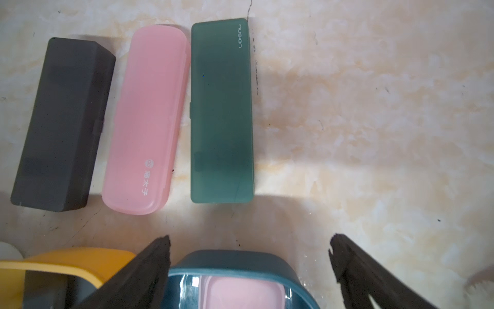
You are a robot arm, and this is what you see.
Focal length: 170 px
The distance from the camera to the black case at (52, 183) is 205 millimeters.
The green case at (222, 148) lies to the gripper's left.
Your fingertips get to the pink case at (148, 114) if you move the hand 131 millimeters to the left, 32 millimeters up and 150 millimeters forward.
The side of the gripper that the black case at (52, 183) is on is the left.
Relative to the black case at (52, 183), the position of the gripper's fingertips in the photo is lower.
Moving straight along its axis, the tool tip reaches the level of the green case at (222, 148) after 115 millimeters.
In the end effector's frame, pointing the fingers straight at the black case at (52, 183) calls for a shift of 239 millimeters to the left and 35 millimeters down.
